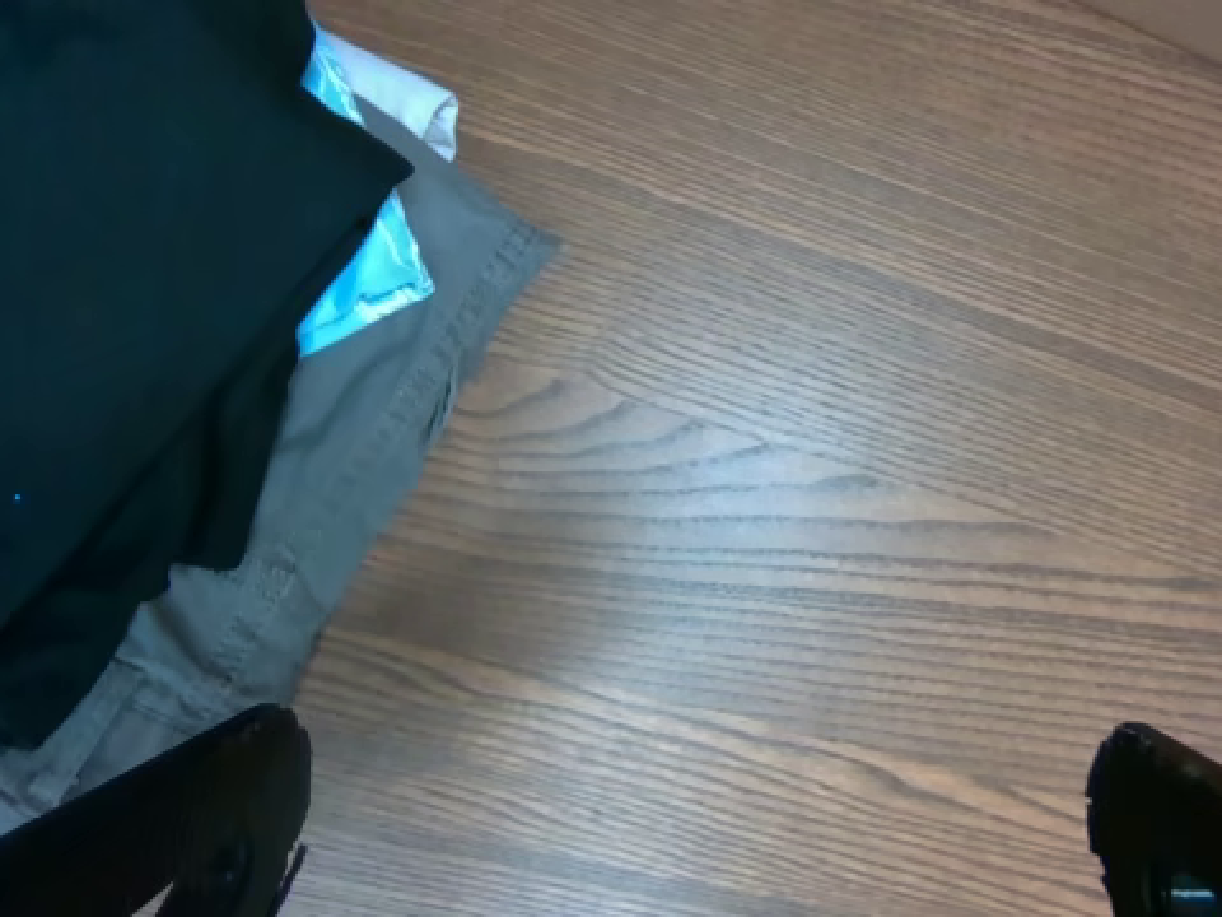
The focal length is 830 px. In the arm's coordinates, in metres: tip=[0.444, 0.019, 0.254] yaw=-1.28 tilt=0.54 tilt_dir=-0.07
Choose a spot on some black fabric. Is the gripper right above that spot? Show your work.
Black fabric: at (138, 192)
Spot straight below the gripper: (573, 568)
Offset right in the picture: about -0.119 m
Offset up in the picture: about 0.107 m
Picture right, in the arm's axes = (cos(yaw), sin(yaw)) = (cos(-1.28), sin(-1.28)) = (0.287, -0.958)
Picture up, in the arm's axes = (-sin(yaw), cos(yaw)) = (0.958, 0.287)
Move = offset right * picture right + offset up * picture up = -0.119 * (0.287, -0.958) + 0.107 * (0.958, 0.287) = (0.068, 0.145) m
New position = tip + move = (0.444, 0.019) + (0.068, 0.145) = (0.512, 0.164) m
Distance to move = sqrt(0.068^2 + 0.145^2) = 0.160 m
Lined up (within 0.02 m)? 0.160 >= 0.02, so no
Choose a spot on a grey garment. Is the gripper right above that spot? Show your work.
Grey garment: at (212, 653)
Spot straight below the gripper: (573, 568)
Offset right in the picture: about -0.118 m
Offset up in the picture: about -0.022 m
Picture right, in the arm's axes = (cos(yaw), sin(yaw)) = (cos(-1.28), sin(-1.28)) = (0.287, -0.958)
Picture up, in the arm's axes = (-sin(yaw), cos(yaw)) = (0.958, 0.287)
Move = offset right * picture right + offset up * picture up = -0.118 * (0.287, -0.958) + (-0.022) * (0.958, 0.287) = (-0.055, 0.107) m
New position = tip + move = (0.444, 0.019) + (-0.055, 0.107) = (0.389, 0.126) m
Distance to move = sqrt((-0.055)^2 + 0.107^2) = 0.120 m
Lined up (within 0.02 m)? 0.120 >= 0.02, so no
